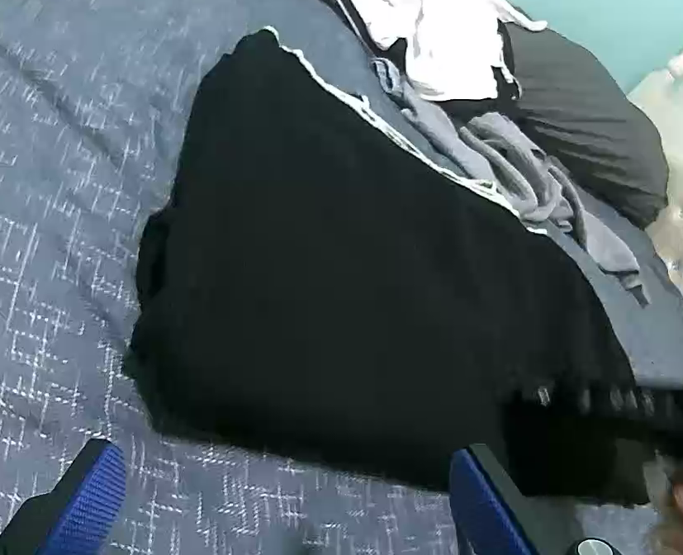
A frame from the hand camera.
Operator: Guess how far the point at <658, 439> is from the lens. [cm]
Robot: Maybe 18.0 cm.
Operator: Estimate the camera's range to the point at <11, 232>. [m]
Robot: About 0.150 m.
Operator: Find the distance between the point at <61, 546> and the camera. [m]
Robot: About 0.070 m.
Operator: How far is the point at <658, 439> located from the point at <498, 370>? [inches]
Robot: Approximately 4.7 in.
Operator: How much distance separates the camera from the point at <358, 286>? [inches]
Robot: Around 9.4 in.
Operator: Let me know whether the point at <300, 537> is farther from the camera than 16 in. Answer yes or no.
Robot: no
